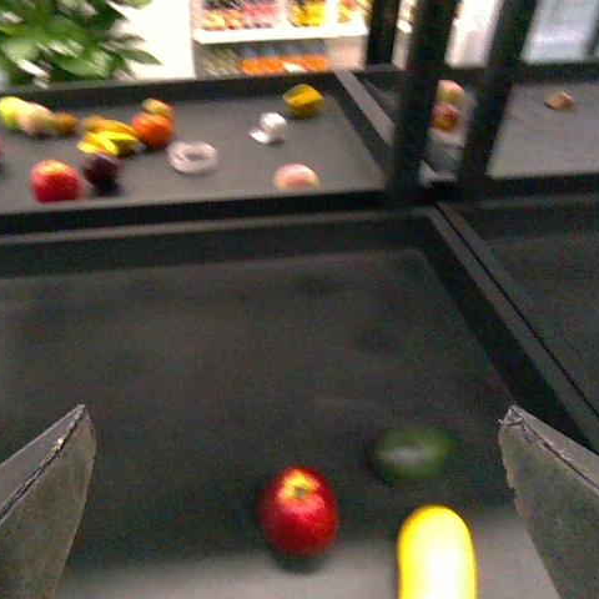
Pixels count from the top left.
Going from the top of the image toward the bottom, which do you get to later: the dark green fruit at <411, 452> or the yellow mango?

the yellow mango

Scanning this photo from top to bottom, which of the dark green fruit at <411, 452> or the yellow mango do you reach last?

the yellow mango

